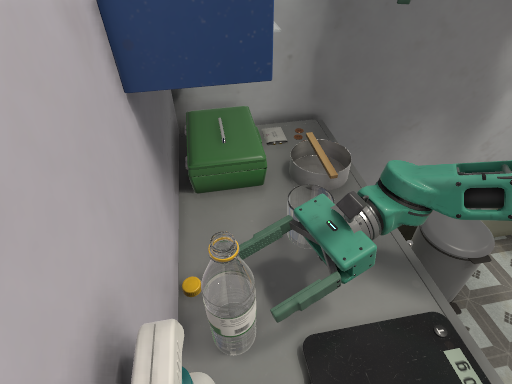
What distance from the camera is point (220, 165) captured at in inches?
25.42

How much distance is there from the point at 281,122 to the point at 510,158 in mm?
969

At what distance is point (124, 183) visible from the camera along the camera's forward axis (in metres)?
0.29

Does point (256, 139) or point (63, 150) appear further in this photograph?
point (256, 139)

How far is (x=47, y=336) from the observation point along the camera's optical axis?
5.51 inches

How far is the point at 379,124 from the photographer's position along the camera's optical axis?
1013 millimetres

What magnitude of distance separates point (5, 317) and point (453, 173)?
44.7 cm

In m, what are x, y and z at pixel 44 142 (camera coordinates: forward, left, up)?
(0.159, 0.107, 0.025)

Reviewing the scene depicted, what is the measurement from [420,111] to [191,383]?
105.3 cm

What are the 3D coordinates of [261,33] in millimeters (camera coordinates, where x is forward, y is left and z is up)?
(317, -6, 160)

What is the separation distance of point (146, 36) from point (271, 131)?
1.912 feet

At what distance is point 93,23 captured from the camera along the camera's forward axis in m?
0.26

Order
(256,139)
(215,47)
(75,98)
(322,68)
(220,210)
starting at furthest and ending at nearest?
1. (322,68)
2. (256,139)
3. (220,210)
4. (215,47)
5. (75,98)

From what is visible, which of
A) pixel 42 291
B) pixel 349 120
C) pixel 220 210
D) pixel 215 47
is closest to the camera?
pixel 42 291

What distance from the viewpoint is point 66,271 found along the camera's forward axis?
16.4cm

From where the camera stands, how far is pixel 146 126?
0.43 meters

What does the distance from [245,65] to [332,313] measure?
1.234ft

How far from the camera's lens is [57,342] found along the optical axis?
147 millimetres

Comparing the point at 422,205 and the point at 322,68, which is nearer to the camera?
the point at 422,205

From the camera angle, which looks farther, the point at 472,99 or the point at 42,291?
the point at 472,99

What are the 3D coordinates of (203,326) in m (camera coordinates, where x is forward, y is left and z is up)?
(0.471, 0.078, -0.201)

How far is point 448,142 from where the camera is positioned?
3.671 feet

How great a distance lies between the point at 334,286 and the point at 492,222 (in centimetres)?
154.2
